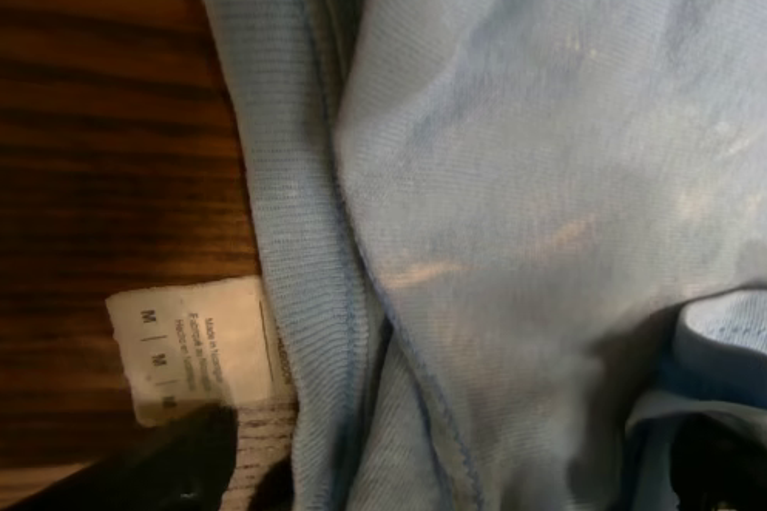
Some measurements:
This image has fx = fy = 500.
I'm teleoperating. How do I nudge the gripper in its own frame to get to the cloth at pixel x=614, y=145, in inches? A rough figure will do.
You'd move 1 inch to the right, 2 inches up and 1 inch forward.
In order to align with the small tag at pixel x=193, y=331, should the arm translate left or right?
Looks like left.
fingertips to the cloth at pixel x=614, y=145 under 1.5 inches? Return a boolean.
False
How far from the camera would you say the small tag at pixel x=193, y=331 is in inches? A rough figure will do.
Roughly 3 inches from the viewpoint.
